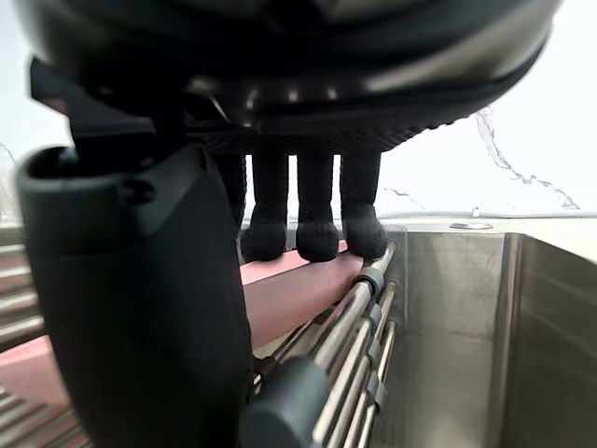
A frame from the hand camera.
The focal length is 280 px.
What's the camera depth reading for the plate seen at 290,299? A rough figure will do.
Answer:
108 mm.
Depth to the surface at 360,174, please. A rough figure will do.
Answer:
124 mm.
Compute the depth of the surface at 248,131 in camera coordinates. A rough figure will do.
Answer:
61 mm.
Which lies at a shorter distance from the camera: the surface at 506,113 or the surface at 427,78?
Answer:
The surface at 427,78.
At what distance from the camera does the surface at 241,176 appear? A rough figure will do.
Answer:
124 mm.
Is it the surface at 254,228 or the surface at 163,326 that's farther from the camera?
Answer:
The surface at 254,228.
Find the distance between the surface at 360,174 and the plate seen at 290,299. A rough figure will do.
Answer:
61 mm.
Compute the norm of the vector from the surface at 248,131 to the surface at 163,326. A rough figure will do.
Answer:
41 mm.
